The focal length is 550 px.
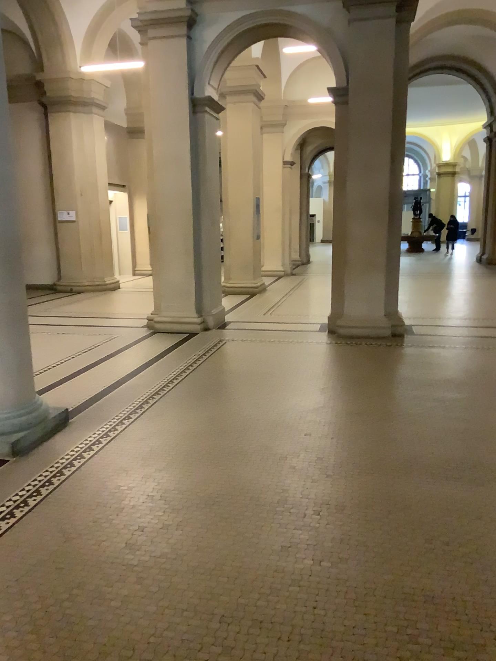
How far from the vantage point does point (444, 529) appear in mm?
2732

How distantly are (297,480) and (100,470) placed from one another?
1229 mm

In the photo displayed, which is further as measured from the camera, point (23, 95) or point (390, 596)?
point (23, 95)

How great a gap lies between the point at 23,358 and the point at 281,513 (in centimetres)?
219

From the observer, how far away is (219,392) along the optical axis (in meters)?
4.86

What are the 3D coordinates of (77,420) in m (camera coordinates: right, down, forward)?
(-1.31, 0.76, 4.24)

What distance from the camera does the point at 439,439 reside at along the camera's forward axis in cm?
384

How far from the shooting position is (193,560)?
251 centimetres

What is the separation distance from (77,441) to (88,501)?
2.87ft

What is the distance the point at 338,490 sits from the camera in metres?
3.14

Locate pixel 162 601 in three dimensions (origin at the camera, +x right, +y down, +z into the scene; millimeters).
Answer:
(-345, 1140, 2242)

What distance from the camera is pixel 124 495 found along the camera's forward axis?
10.2 ft

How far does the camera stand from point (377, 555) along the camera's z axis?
8.31ft

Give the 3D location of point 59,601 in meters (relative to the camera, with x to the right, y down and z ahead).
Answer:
(-0.77, 1.14, 2.25)

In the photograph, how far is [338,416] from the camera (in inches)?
169

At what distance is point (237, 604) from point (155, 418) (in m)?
2.21

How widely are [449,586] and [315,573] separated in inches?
22.3

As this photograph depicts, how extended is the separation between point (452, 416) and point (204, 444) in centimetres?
195

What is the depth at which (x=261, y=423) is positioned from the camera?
4172 mm
